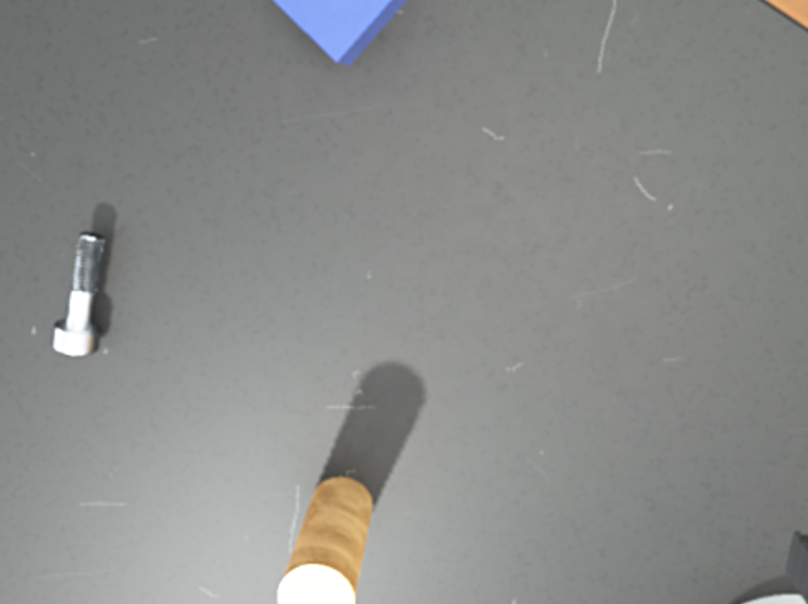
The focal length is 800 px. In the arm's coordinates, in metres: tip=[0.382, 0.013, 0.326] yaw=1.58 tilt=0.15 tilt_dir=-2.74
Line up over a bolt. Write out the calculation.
Bolt: pixel (81, 302)
Spot straight below the gripper: (417, 223)
Error right in the picture ≈ -0.139 m
Error up in the picture ≈ -0.031 m
Picture right, in the arm's axes = (cos(yaw), sin(yaw)) = (cos(1.58), sin(1.58)) = (-0.009, 1.000)
Picture up, in the arm's axes = (-sin(yaw), cos(yaw)) = (-1.000, -0.009)
Move = error right · picture right + error up · picture up = -0.139 · (-0.009, 1.000) + (-0.031) · (-1.000, -0.009) = (0.032, -0.139) m
Goal = tip + move = (0.382, 0.013) + (0.032, -0.139) = (0.414, -0.126) m
Length of the move = √(0.032² + (-0.139)²) = 0.143 m
Lined up already (within 0.02 m)? 0.143 ≥ 0.02, so no
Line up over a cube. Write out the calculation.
Cube: pixel (339, 11)
Spot straight below the gripper: (417, 223)
Error right in the picture ≈ -0.024 m
Error up in the picture ≈ 0.079 m
Picture right, in the arm's axes = (cos(yaw), sin(yaw)) = (cos(1.58), sin(1.58)) = (-0.009, 1.000)
Picture up, in the arm's axes = (-sin(yaw), cos(yaw)) = (-1.000, -0.009)
Move = error right · picture right + error up · picture up = -0.024 · (-0.009, 1.000) + 0.079 · (-1.000, -0.009) = (-0.079, -0.025) m
Goal = tip + move = (0.382, 0.013) + (-0.079, -0.025) = (0.303, -0.012) m
Length of the move = √((-0.079)² + (-0.025)²) = 0.083 m
Lined up already (within 0.02 m)? 0.083 ≥ 0.02, so no
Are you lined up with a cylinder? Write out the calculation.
Cylinder: pixel (327, 557)
Spot straight below the gripper: (417, 223)
Error right in the picture ≈ -0.032 m
Error up in the picture ≈ -0.116 m
Picture right, in the arm's axes = (cos(yaw), sin(yaw)) = (cos(1.58), sin(1.58)) = (-0.009, 1.000)
Picture up, in the arm's axes = (-sin(yaw), cos(yaw)) = (-1.000, -0.009)
Move = error right · picture right + error up · picture up = -0.032 · (-0.009, 1.000) + (-0.116) · (-1.000, -0.009) = (0.116, -0.031) m
Goal = tip + move = (0.382, 0.013) + (0.116, -0.031) = (0.498, -0.018) m
Length of the move = √(0.116² + (-0.031)²) = 0.120 m
Lined up (within 0.02 m)? 0.120 ≥ 0.02, so no
